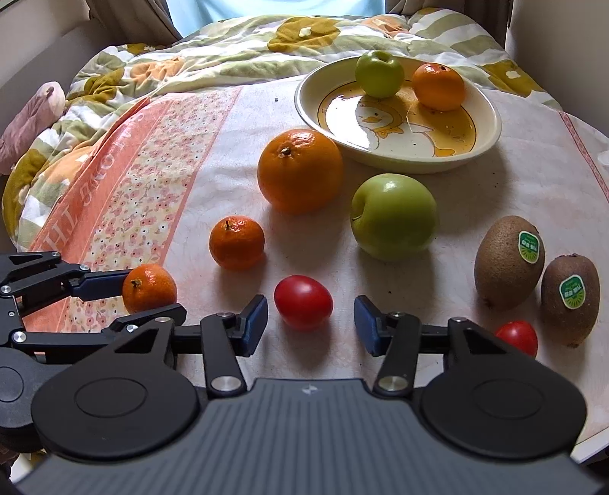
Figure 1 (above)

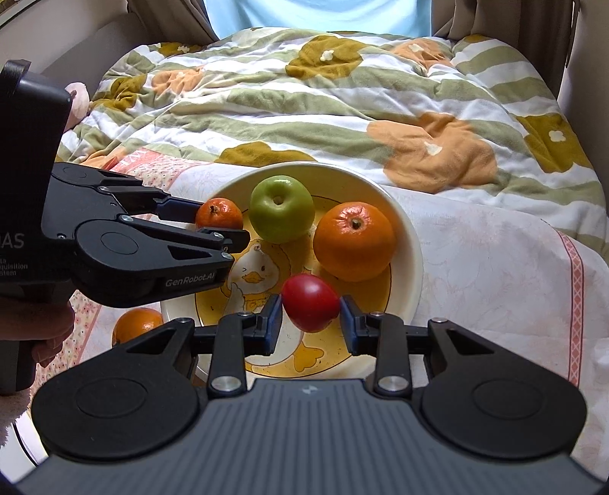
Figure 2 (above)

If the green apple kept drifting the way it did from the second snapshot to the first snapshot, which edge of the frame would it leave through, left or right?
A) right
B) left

A

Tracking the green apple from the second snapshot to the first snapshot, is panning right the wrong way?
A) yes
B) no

B

